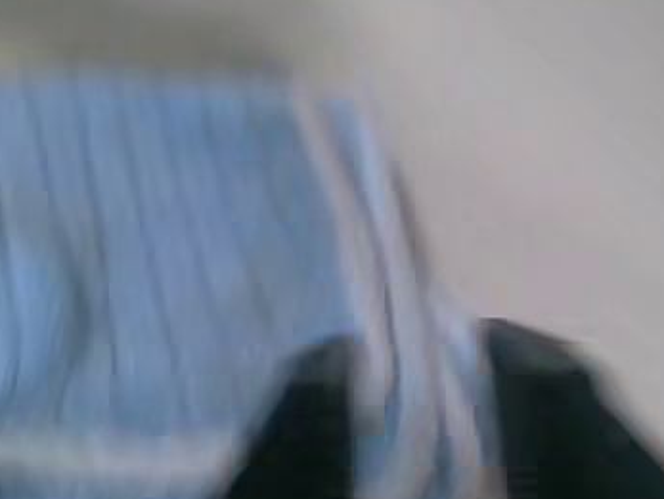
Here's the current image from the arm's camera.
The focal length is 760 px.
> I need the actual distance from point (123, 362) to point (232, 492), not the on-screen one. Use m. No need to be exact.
0.09 m.
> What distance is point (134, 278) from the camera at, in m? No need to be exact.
0.18 m.
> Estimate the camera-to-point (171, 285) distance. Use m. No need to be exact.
0.18 m.
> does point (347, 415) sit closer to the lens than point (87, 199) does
Yes.
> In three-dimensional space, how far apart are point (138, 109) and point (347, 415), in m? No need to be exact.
0.18 m.
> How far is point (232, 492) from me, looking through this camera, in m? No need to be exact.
0.07 m.
